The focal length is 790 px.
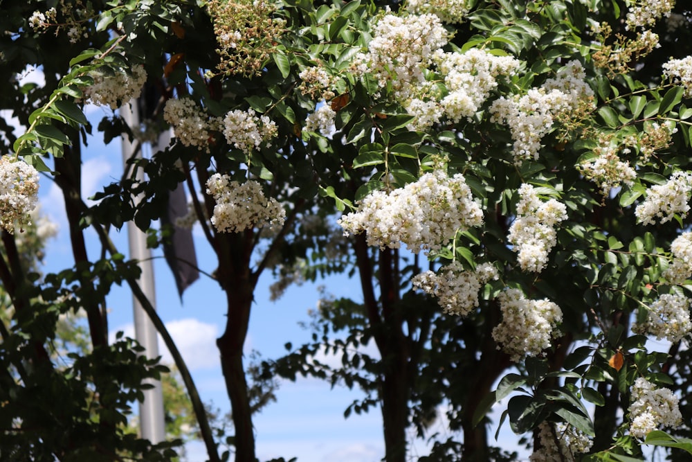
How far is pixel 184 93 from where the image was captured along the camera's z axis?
9.00 feet

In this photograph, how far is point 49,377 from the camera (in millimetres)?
3775

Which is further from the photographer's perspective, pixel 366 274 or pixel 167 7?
pixel 366 274

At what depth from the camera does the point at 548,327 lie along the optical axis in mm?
2258

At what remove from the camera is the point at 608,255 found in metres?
2.48

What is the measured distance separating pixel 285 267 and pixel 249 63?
2916mm

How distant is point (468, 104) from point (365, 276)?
7.27 feet

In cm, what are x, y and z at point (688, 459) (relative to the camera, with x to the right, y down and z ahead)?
(141, 94, 327)

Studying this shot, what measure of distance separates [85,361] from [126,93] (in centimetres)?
189

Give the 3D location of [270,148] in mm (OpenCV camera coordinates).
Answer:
(-226, -246, 2365)

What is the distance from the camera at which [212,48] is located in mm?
2645

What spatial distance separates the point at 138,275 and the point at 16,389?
0.85 meters

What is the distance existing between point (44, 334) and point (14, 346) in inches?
5.9

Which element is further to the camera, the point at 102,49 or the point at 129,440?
the point at 129,440

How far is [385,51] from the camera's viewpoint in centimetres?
212

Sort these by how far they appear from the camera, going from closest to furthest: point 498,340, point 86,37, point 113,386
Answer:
point 498,340 < point 86,37 < point 113,386

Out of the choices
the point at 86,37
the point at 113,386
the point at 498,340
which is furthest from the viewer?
the point at 113,386

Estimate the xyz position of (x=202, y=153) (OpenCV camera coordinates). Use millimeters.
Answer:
(-473, -255, 2611)

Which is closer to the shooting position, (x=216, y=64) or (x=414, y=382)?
(x=216, y=64)

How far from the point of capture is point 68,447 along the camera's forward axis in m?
3.81

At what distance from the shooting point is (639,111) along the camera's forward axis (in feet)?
8.57

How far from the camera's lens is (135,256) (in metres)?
5.09

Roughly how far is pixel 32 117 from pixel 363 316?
3.16 m
